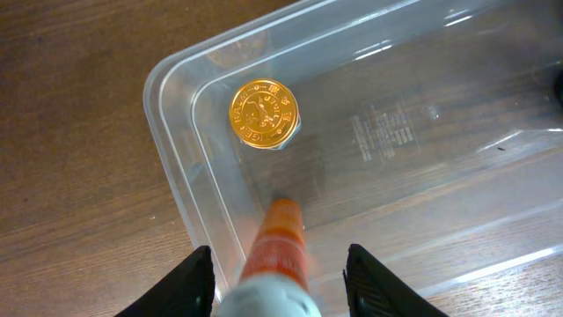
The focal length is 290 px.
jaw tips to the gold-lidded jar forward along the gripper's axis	8.4 cm
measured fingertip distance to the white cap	1.6 cm
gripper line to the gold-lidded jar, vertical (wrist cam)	up: 2.1 cm
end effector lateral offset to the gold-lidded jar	left: 0.9 cm
